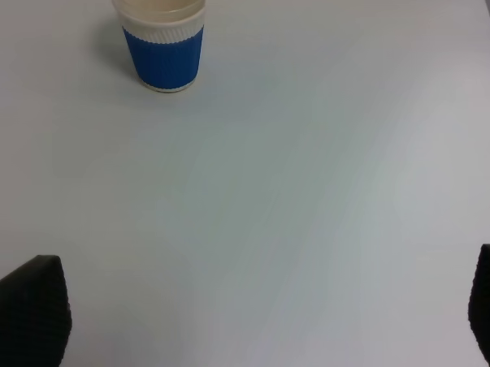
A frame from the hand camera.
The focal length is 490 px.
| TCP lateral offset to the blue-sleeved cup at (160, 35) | Left 6 cm |
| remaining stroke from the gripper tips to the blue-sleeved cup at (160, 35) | 23 cm |
